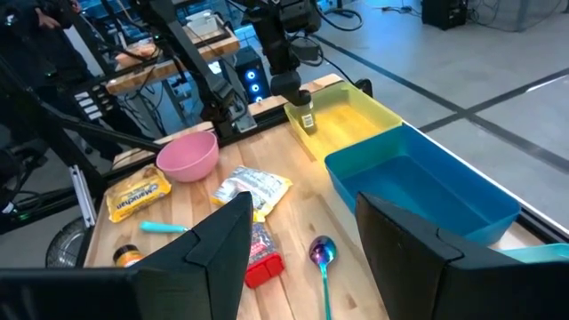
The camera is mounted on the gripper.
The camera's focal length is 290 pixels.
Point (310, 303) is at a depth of 41.3 centimetres.
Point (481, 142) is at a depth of 171.6 centimetres.
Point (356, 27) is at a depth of 373.9 centimetres.
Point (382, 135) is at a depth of 56.3 centimetres.
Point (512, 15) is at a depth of 263.3 centimetres.
